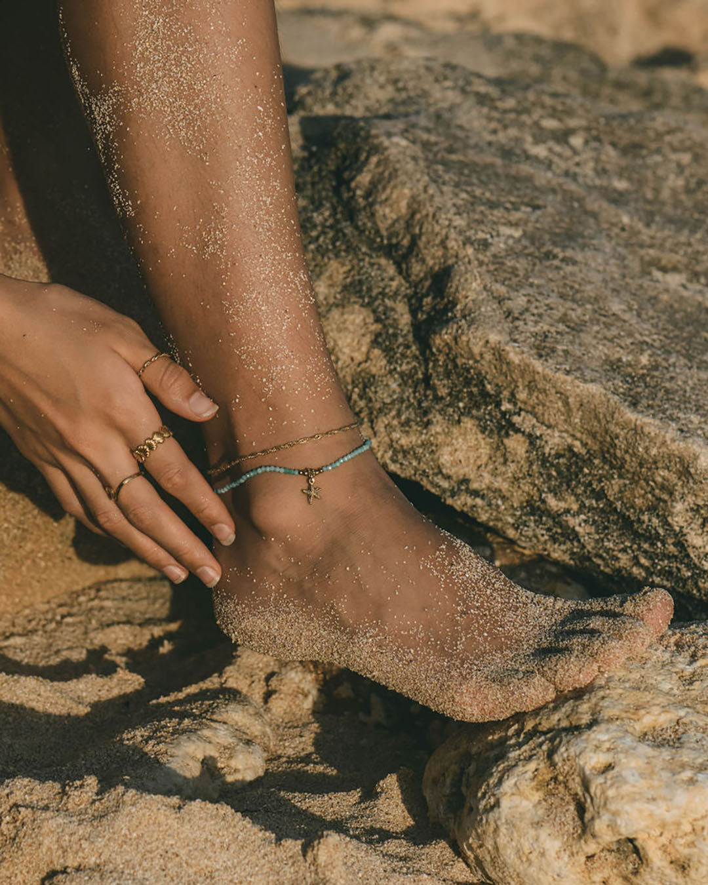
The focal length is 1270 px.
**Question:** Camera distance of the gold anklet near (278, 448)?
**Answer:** 630mm from the camera.

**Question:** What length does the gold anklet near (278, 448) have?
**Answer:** It's about 81mm long.

